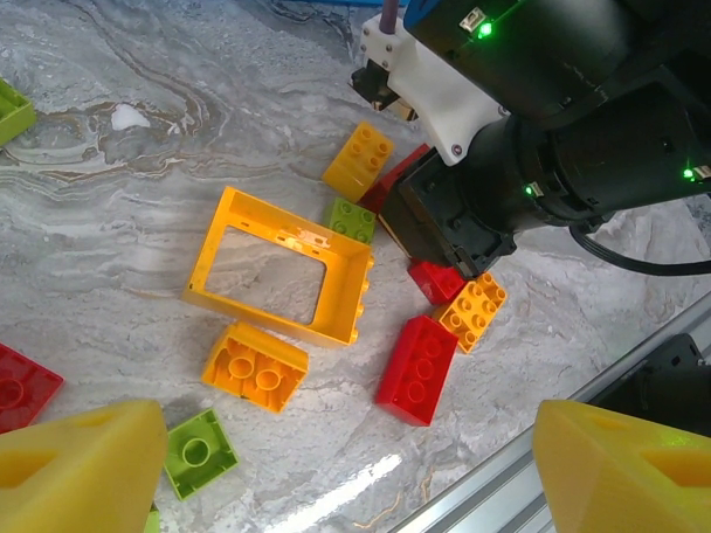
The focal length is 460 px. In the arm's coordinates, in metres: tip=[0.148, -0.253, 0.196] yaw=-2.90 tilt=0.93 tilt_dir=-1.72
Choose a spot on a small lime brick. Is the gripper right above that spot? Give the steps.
Small lime brick: pixel (197, 450)
Where the gripper would land: (201, 434)
Error right in the image ≈ -0.001 m
Error up in the image ≈ -0.007 m
Image right, in the arm's axes = (cos(yaw), sin(yaw)) = (cos(-2.90), sin(-2.90)) = (-0.971, -0.239)
Image up, in the arm's axes = (-sin(yaw), cos(yaw)) = (0.239, -0.971)
Move = error right × image right + error up × image up = -0.001 × (-0.971, -0.239) + (-0.007) × (0.239, -0.971) = (-0.001, 0.007) m
New position = tip + move = (0.148, -0.253) + (-0.001, 0.007) = (0.147, -0.246) m
Distance to move = √((-0.001)² + 0.007²) = 0.007 m
Lined up (within 0.02 m)? 0.007 < 0.02, so yes
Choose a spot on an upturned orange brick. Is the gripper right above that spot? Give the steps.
Upturned orange brick: pixel (255, 369)
Where the gripper would land: (201, 434)
Error right in the image ≈ 0.025 m
Error up in the image ≈ 0.033 m
Image right, in the arm's axes = (cos(yaw), sin(yaw)) = (cos(-2.90), sin(-2.90)) = (-0.971, -0.239)
Image up, in the arm's axes = (-sin(yaw), cos(yaw)) = (0.239, -0.971)
Move = error right × image right + error up × image up = 0.025 × (-0.971, -0.239) + 0.033 × (0.239, -0.971) = (-0.016, -0.038) m
New position = tip + move = (0.148, -0.253) + (-0.016, -0.038) = (0.132, -0.291) m
Distance to move = √((-0.016)² + (-0.038)²) = 0.041 m
Lined up (within 0.02 m)? 0.041 ≥ 0.02, so no
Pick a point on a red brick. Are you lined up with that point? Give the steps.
Red brick: pixel (415, 369)
Where the gripper would land: (201, 434)
Error right in the image ≈ 0.128 m
Error up in the image ≈ 0.039 m
Image right, in the arm's axes = (cos(yaw), sin(yaw)) = (cos(-2.90), sin(-2.90)) = (-0.971, -0.239)
Image up, in the arm's axes = (-sin(yaw), cos(yaw)) = (0.239, -0.971)
Move = error right × image right + error up × image up = 0.128 × (-0.971, -0.239) + 0.039 × (0.239, -0.971) = (-0.115, -0.068) m
New position = tip + move = (0.148, -0.253) + (-0.115, -0.068) = (0.033, -0.321) m
Distance to move = √((-0.115)² + (-0.068)²) = 0.134 m
Lined up (within 0.02 m)? 0.134 ≥ 0.02, so no
